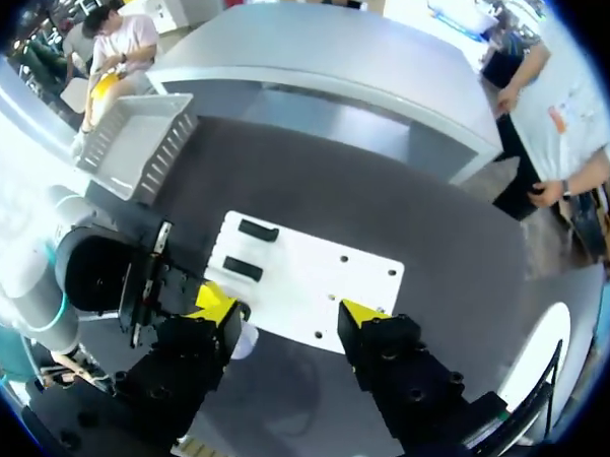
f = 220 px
(1) In this picture, how far from the camera is the point at (x=332, y=47)?
A. 20.7 cm B. 44.7 cm
Solution: B
(2) Estimate depth: the point at (x=278, y=351).
A. 28.8 cm B. 6.4 cm C. 13.6 cm
Solution: A
(3) What's the as-the-crow-flies distance from the point at (x=295, y=364) to the point at (x=332, y=47)?
A. 74.8 cm B. 20.6 cm C. 142.6 cm D. 39.2 cm
Solution: A
(4) Depth reading at the point at (x=414, y=180)?
A. 16.4 cm B. 3.6 cm C. 34.9 cm D. 7.7 cm
Solution: C
(5) camera to the point at (x=146, y=315) distance pls
A. 8.4 cm B. 24.3 cm C. 14.3 cm
Solution: C
